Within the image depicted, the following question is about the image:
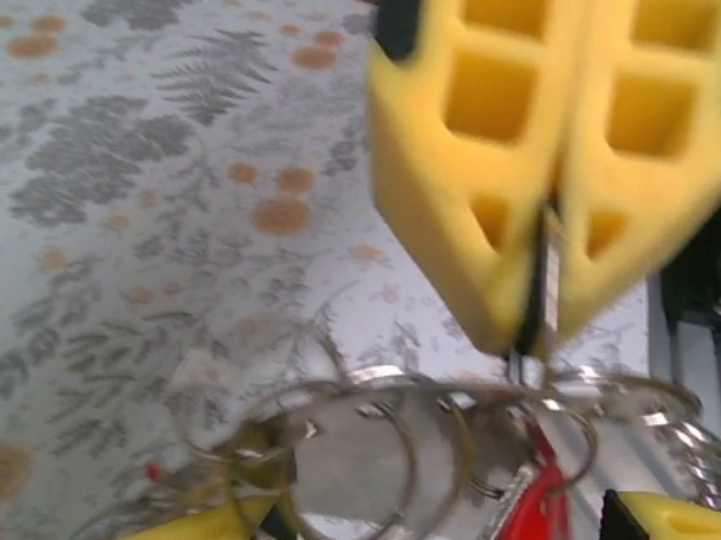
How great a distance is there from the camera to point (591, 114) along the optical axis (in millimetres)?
76

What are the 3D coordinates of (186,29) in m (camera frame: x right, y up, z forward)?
(-0.160, 0.224, 0.634)

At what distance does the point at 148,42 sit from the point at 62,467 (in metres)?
0.414

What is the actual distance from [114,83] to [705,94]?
56.1cm

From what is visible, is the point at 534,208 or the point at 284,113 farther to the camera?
the point at 284,113

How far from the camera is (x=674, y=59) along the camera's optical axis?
7.6cm

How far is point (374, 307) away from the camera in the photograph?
1.329 ft

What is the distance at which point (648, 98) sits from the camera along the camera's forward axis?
7.9 centimetres

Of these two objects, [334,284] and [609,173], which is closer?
[609,173]

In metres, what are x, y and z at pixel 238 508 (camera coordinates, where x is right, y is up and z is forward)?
(-0.015, -0.031, 0.085)

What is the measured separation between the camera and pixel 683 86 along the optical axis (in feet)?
0.250

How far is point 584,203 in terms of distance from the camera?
0.075 metres

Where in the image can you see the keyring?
[356, 460]

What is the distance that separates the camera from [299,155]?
508 mm

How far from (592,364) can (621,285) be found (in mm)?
320

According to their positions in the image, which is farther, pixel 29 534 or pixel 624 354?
pixel 624 354

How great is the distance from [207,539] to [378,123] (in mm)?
54

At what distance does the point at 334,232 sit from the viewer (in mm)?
450
